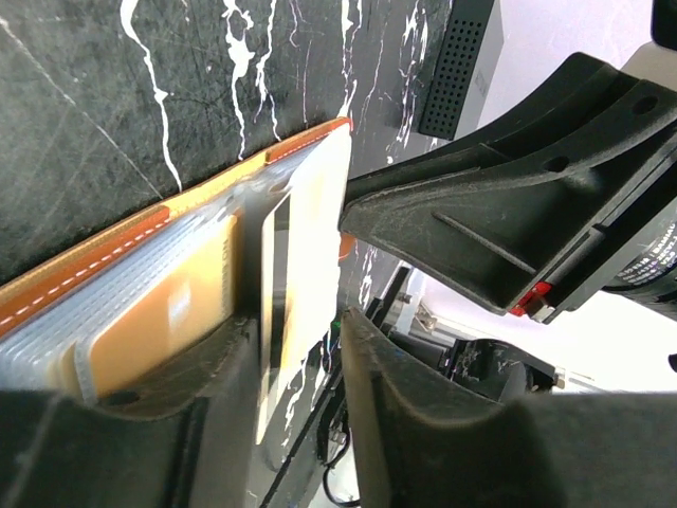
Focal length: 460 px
Question: If the arm is centered on the yellowish credit card near (300, 243) and needs to be centered on the orange card near (152, 318), does it move right or left in the camera view?
Answer: left

Question: If a portrait-mode effect kept the foreground crisp and blurred the background, which of the yellowish credit card near (300, 243) or the orange card near (152, 318) would end up sharper?
Answer: the orange card

Question: Which direction, as seen by the camera, would carry the yellowish credit card near (300, 243) toward the orange card near (152, 318) rather than away from it: right or left?
Answer: left

